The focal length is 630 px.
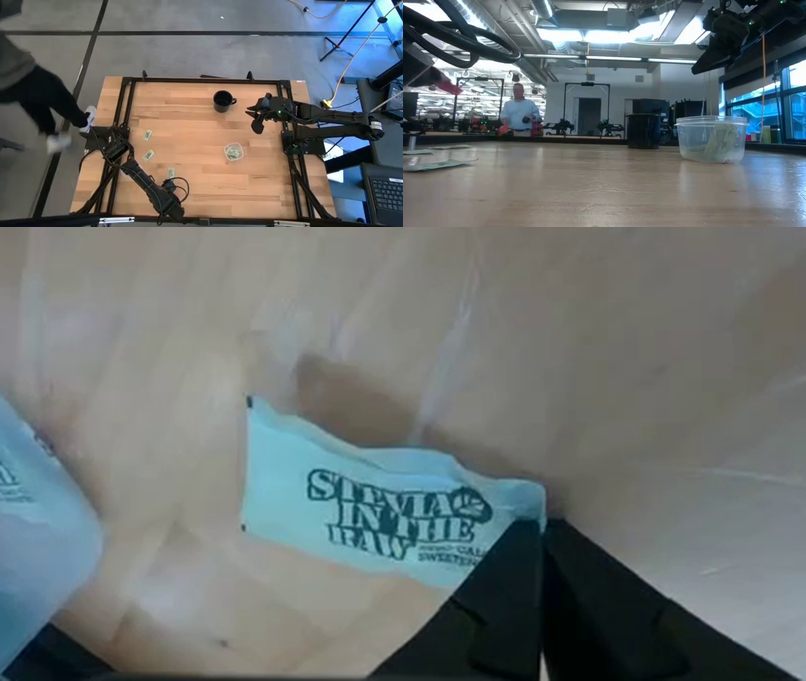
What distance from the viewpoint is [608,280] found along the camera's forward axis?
0.265 feet

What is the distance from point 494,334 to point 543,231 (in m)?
0.017

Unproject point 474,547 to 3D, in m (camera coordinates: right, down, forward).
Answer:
(0.013, 0.017, 0.116)

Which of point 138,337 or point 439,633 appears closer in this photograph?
point 439,633

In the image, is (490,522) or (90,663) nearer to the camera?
(490,522)

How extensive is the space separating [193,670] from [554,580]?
159mm

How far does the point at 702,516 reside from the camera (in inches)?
3.77

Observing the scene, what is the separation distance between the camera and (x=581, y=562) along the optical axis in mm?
84

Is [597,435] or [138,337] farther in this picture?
[138,337]

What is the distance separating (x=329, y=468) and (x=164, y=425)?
42 millimetres

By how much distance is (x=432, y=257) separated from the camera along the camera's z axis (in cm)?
9.0

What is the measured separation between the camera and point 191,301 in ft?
0.374

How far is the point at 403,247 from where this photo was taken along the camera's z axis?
9.1 cm

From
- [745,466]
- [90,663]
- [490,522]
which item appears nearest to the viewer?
[745,466]

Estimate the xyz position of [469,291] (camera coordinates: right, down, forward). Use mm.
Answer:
(10, -24, 90)

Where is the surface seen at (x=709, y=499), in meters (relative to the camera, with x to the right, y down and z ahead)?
(0.047, 0.007, 0.093)

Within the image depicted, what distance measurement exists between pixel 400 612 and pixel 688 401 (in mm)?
80

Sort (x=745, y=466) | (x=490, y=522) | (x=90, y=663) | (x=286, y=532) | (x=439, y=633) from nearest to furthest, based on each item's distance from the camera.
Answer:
(x=439, y=633) → (x=745, y=466) → (x=490, y=522) → (x=286, y=532) → (x=90, y=663)

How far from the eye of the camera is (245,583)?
0.162m

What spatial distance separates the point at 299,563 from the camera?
0.477 ft

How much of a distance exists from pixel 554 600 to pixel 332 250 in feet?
0.199

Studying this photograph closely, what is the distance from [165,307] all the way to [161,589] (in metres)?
0.093

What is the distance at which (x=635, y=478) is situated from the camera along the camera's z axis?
97 millimetres
